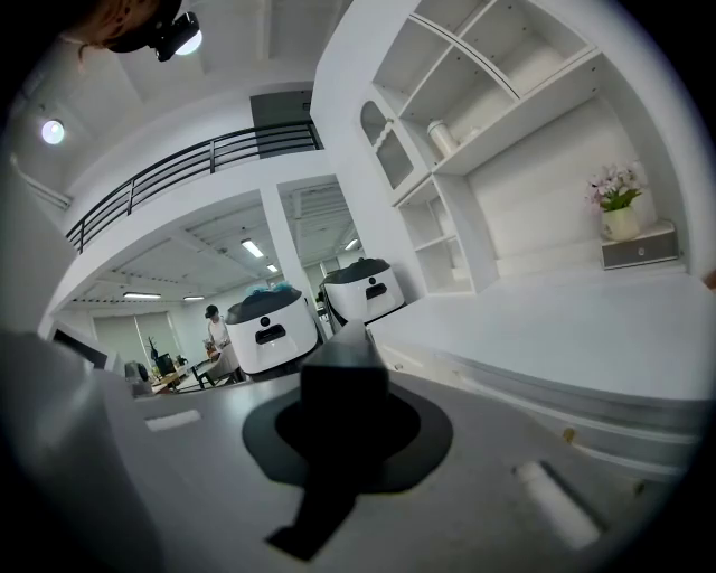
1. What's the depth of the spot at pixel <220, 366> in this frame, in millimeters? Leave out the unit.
1254
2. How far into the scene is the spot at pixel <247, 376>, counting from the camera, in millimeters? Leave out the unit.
792
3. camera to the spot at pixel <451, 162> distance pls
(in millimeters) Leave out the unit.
496
